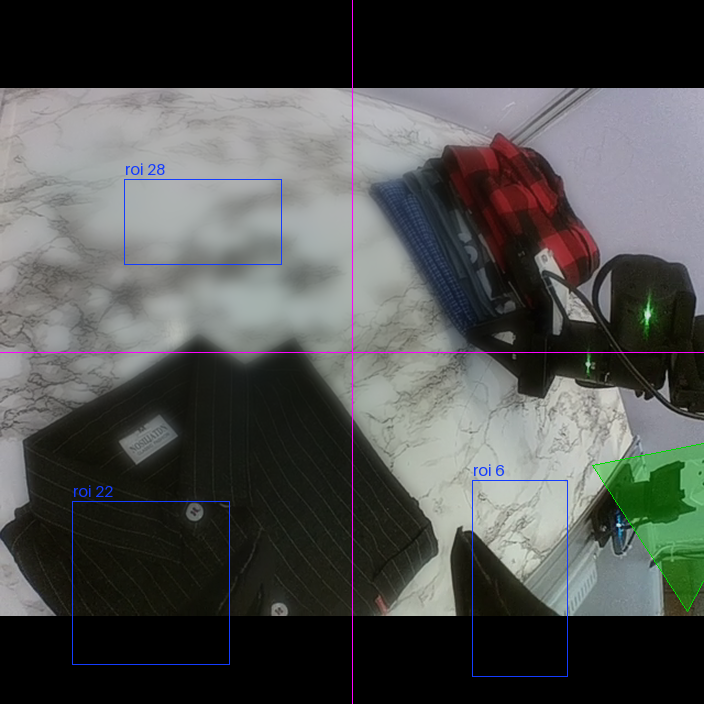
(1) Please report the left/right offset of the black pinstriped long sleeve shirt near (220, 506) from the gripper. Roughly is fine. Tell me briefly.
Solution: Should be 9 cm left.
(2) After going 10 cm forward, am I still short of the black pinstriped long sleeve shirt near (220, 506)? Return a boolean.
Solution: false
